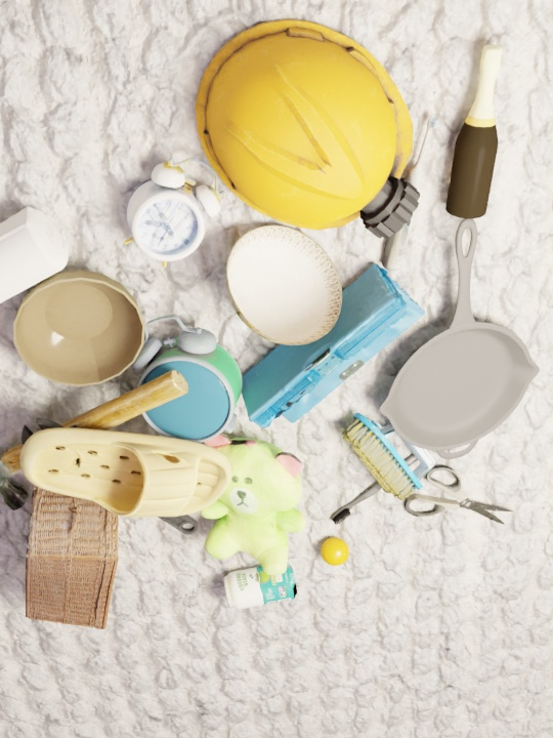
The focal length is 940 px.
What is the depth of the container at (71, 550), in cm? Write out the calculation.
Edge pixels: (69, 496), (69, 624)
True size parallel to the image plane ≈ 16.9 cm
Apparent size = 624 − 496 = 128 px
Depth = focal length × true size / apparent size = 940 × 16.9 / 128 = 124.1 cm
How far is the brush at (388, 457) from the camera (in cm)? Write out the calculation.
Edge pixels: (351, 416), (411, 494)
True size parallel to the image plane ≈ 13.2 cm
Apparent size = √((411 − 351)² + (494 − 416)²) = 98 px
Depth = focal length × true size / apparent size = 940 × 13.2 / 98 = 126.6 cm
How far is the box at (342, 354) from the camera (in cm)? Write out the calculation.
Edge pixels: (248, 418), (401, 288)
True size parallel to the image plane ≈ 24.5 cm
Apparent size = √((401 − 248)² + (418 − 288)²) = 201 px
Depth = focal length × true size / apparent size = 940 × 24.5 / 201 = 114.6 cm
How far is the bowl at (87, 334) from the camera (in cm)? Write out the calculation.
Edge pixels: (13, 327), (144, 327)
True size parallel to the image plane ≈ 15.4 cm
Apparent size = 144 − 13 = 131 px
Depth = focal length × true size / apparent size = 940 × 15.4 / 131 = 110.5 cm
